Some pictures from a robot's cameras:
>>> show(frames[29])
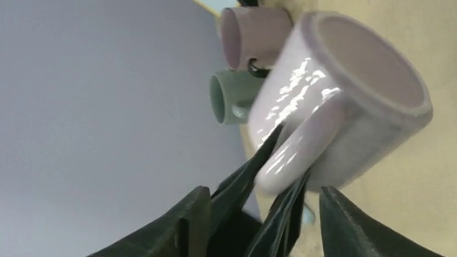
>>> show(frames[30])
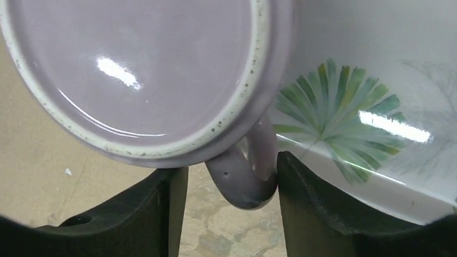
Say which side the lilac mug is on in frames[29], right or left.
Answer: Right
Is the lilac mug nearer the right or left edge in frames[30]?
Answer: Left
